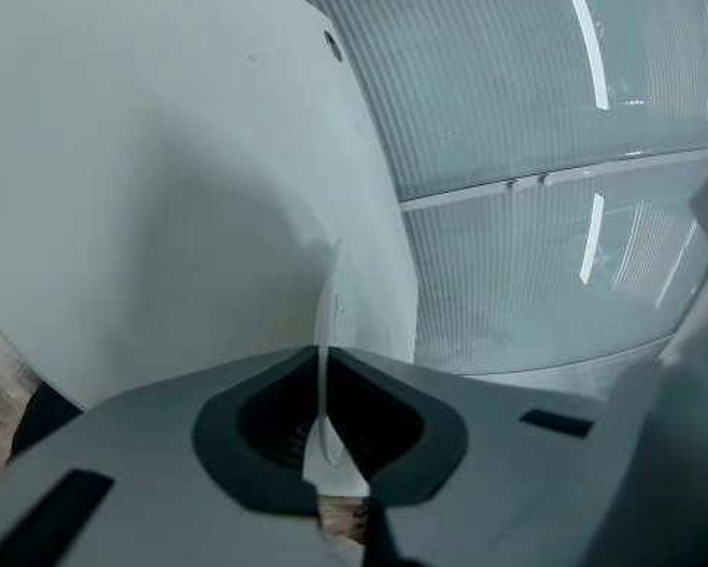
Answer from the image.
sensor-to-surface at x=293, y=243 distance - 159 mm
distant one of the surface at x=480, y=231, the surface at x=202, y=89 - The surface at x=480, y=231
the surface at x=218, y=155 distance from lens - 96 mm
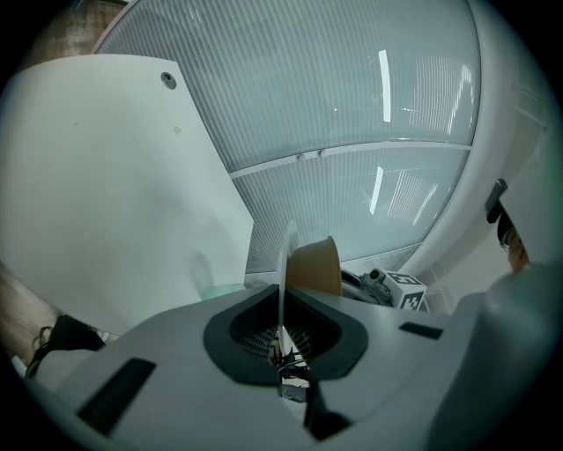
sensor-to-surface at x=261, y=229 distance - 942 mm
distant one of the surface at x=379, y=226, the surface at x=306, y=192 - The surface at x=379, y=226
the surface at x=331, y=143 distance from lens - 506 mm
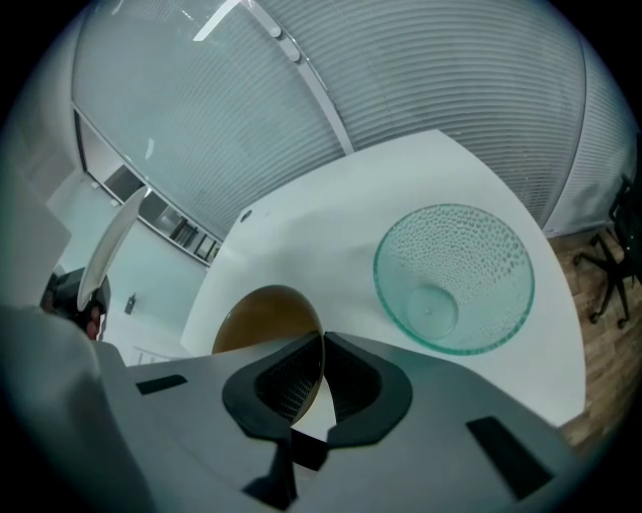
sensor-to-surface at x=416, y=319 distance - 125 mm
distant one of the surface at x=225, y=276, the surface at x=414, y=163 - The surface at x=225, y=276
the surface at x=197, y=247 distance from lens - 1737 mm
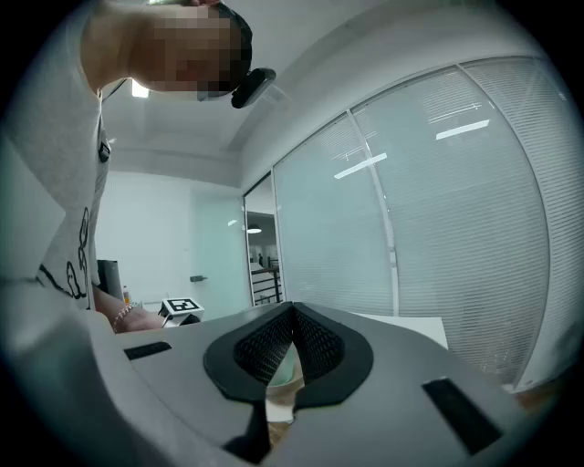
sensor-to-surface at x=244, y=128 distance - 2011 mm
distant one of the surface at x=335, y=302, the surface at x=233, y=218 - The surface at x=233, y=218
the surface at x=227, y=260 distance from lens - 1973 mm
